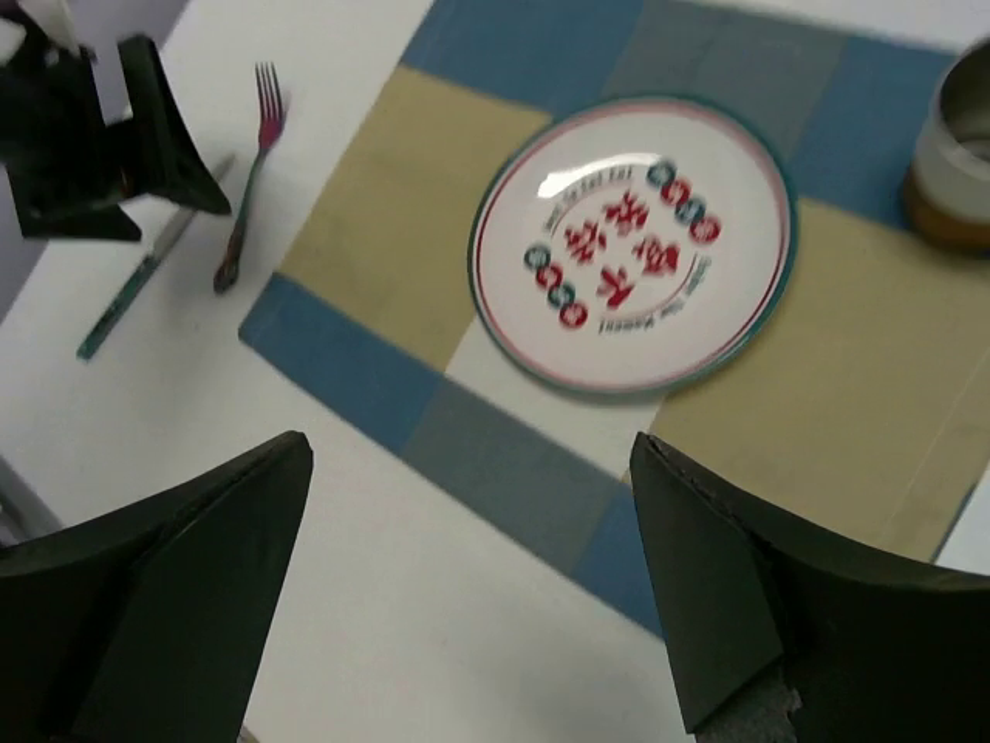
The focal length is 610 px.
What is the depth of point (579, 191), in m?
0.408
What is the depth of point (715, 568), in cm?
9.5
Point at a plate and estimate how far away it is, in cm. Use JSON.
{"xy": [634, 236], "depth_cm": 38.6}
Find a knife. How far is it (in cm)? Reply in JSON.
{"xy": [180, 220], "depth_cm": 55.3}
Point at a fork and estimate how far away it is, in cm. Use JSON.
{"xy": [269, 93], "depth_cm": 53.6}
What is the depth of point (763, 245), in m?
0.349
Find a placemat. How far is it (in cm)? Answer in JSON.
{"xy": [851, 414], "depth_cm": 32.1}
